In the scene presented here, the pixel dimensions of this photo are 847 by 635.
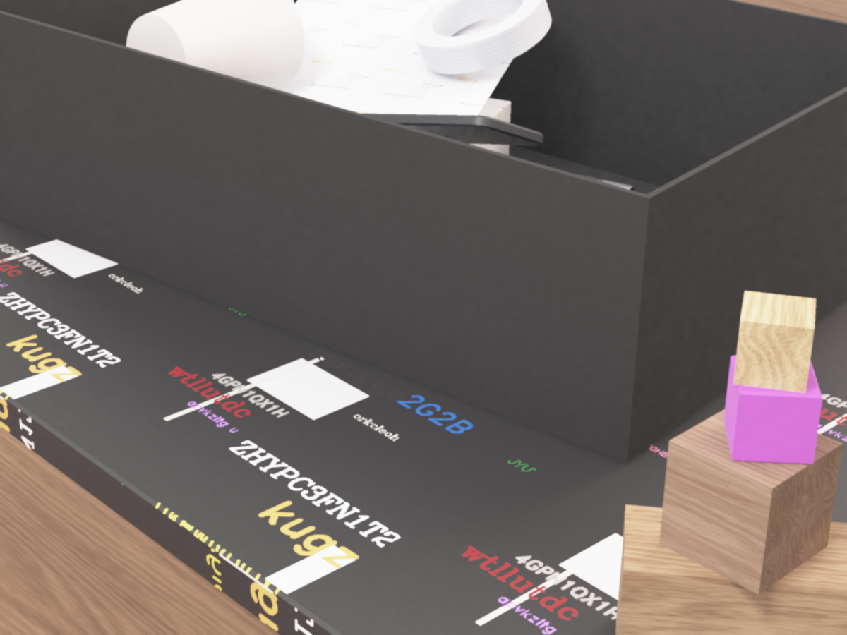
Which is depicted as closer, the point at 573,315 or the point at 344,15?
the point at 573,315

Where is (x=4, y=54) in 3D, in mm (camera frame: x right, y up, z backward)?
(-312, 196, -1222)

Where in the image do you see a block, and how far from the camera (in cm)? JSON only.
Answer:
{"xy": [746, 506], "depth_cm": 73.6}

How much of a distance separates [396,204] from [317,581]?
10.44 inches

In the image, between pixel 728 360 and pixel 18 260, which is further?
pixel 18 260

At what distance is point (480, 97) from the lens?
1.25 m

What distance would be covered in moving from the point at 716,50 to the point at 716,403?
0.37 meters

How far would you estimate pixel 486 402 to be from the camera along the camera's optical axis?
3.381 ft

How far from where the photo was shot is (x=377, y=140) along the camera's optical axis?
3.324ft

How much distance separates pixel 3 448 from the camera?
8.449ft

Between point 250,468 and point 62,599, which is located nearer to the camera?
point 250,468

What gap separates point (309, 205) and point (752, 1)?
421.8 cm

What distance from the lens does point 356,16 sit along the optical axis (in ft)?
4.47

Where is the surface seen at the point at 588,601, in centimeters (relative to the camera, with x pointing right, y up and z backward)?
(8.6, -14.8, -85.3)

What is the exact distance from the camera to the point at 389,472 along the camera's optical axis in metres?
0.96

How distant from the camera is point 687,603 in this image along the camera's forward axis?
30.15 inches

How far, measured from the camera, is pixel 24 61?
1.21m

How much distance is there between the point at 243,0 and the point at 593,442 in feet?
1.48

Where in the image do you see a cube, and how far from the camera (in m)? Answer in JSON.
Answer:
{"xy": [772, 422], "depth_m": 0.731}
